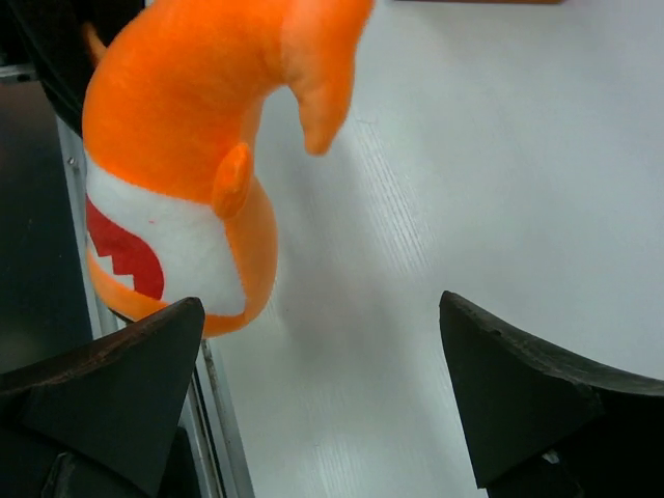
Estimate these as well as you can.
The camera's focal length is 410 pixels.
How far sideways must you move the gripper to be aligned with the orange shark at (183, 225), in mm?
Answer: Roughly 60 millimetres left.
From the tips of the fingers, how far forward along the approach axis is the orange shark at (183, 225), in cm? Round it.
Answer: Roughly 4 centimetres.
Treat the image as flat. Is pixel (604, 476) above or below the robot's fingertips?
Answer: In the image, pixel (604, 476) is below the robot's fingertips.
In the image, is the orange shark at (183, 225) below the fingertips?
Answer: No.
